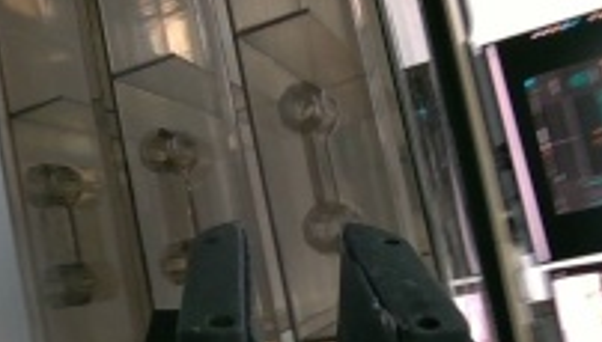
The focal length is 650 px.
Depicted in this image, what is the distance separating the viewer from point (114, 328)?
0.15 metres

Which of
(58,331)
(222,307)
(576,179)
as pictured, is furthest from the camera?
(576,179)

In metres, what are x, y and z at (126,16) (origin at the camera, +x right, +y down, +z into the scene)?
(-0.042, -0.037, 0.157)

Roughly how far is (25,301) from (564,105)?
2.06 m

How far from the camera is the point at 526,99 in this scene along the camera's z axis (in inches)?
81.27

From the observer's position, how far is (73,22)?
0.537 feet

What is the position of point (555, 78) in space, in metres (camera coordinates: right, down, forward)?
(0.749, -0.268, 2.039)

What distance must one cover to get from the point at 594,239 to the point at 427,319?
212.2cm

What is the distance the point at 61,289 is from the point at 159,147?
4.5 cm

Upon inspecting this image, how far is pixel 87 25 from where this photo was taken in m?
0.16

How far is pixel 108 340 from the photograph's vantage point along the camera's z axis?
152 millimetres

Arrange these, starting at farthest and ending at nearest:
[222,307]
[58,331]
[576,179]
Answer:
1. [576,179]
2. [58,331]
3. [222,307]

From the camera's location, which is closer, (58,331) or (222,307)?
(222,307)

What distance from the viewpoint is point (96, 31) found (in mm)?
161

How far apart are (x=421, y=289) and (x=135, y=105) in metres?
0.10

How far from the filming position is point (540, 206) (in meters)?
2.05

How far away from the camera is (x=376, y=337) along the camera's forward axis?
0.08 metres

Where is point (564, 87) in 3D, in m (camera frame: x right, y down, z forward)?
(0.772, -0.240, 2.031)

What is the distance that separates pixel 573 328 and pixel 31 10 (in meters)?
2.13

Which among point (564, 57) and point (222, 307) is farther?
point (564, 57)

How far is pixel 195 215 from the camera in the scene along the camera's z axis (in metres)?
0.14
